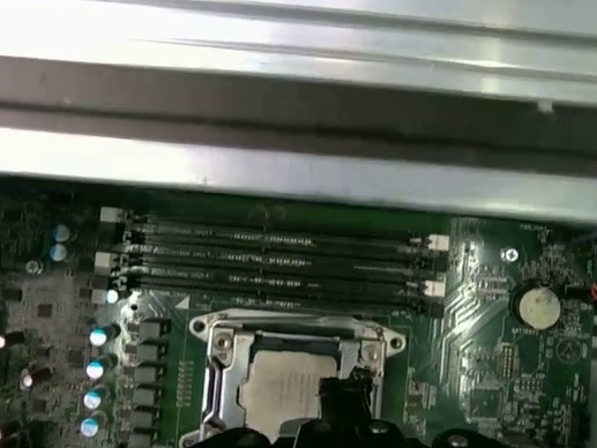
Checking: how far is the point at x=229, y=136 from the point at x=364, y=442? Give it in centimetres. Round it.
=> 8 centimetres.
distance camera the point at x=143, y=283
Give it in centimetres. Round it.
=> 22 centimetres.
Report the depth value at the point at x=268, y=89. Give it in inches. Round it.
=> 3 inches.
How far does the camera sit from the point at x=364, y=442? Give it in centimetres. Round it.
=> 11 centimetres.
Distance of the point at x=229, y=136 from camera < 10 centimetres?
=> Yes.
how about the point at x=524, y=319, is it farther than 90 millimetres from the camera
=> Yes.
